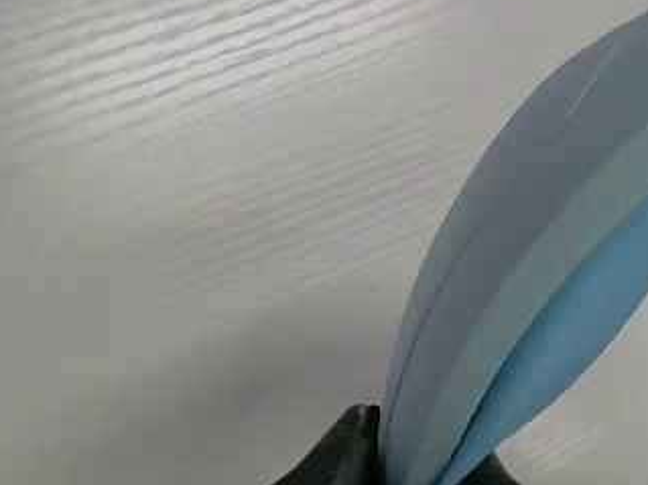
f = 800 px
distance camera the surface at 612,5
In m, please. 0.344
What's the z-distance of the surface at 636,291 from the camera? In m, please. 0.101
How far away from the viewer does the surface at 443,250 sit? In m, please. 0.110
Tell me the distance from the camera to the surface at 374,305. In m, please. 0.303
